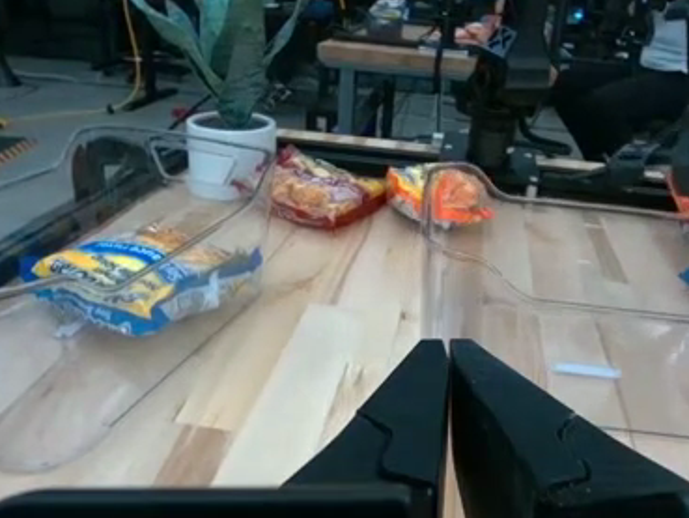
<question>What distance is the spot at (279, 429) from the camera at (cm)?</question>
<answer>Around 35.4 cm.</answer>
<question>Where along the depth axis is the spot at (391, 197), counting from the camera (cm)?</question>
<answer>Depth: 67.8 cm.</answer>
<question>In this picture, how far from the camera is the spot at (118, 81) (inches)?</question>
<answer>The spot at (118, 81) sits about 174.7 in away.</answer>
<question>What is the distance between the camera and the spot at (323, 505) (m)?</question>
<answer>The depth is 0.035 m.</answer>
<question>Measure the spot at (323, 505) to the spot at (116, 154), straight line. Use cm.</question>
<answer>It's about 67.8 cm.</answer>
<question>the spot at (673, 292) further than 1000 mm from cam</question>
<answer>No</answer>
